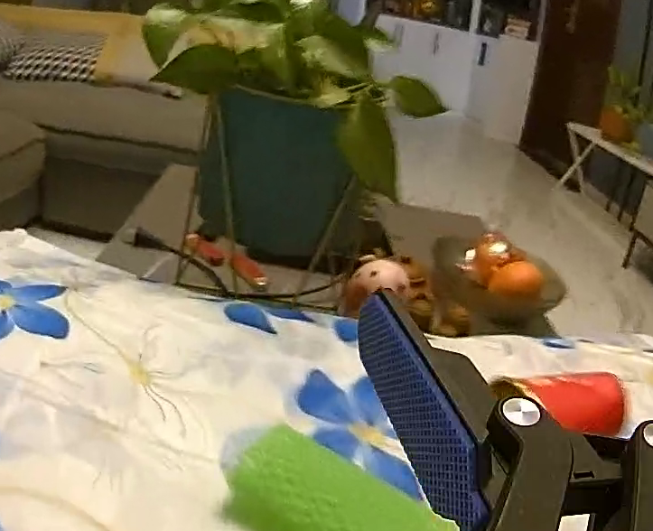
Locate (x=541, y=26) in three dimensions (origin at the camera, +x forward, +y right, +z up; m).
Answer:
(3.972, 1.871, 1.780)

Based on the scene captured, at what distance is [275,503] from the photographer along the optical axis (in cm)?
22.8

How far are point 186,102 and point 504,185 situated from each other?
2062mm

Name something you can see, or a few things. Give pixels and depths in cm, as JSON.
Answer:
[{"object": "red can", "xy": [576, 395], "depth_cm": 30.6}, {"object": "flowered cloth", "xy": [79, 395], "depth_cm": 26.8}, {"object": "green textured roll", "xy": [341, 523], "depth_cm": 22.4}]

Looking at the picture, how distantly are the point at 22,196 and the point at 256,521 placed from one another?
4.200 ft

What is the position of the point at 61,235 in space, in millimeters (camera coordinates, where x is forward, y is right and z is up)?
(1447, -751, 73)

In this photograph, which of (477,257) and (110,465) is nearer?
(110,465)

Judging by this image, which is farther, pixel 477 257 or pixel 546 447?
pixel 477 257

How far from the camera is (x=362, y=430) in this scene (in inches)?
12.73

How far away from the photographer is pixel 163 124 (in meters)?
1.477

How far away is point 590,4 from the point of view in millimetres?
3235

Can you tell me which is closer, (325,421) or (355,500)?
(355,500)

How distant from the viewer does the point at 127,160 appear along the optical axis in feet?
4.486

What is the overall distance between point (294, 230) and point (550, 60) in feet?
13.371

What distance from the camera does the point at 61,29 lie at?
1.804 metres

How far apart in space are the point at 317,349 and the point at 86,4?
415.5 centimetres

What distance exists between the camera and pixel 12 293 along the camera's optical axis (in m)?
0.334

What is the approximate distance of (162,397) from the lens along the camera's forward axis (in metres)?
0.298
